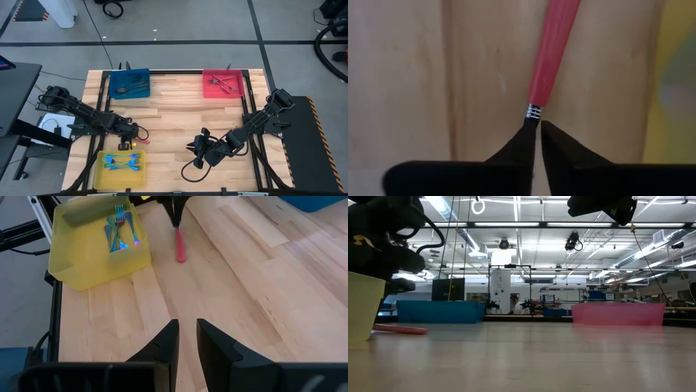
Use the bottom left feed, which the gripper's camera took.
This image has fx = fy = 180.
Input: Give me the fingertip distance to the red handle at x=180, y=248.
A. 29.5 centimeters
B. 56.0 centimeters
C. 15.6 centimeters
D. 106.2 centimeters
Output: A
